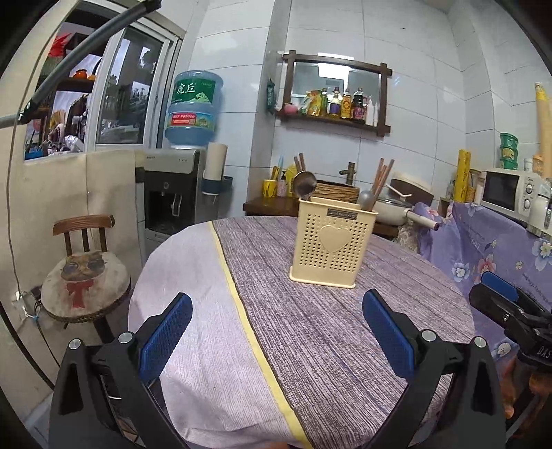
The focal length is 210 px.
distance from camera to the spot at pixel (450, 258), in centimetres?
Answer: Approximately 82.7cm.
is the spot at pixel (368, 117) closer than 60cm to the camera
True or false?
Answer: False
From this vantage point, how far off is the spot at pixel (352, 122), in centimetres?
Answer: 113.3cm from the camera.
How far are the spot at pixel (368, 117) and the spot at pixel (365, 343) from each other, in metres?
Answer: Around 1.311m.
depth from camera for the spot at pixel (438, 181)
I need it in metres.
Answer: It's roughly 1.172m from the lens.
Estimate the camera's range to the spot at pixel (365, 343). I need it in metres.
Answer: About 0.246m.
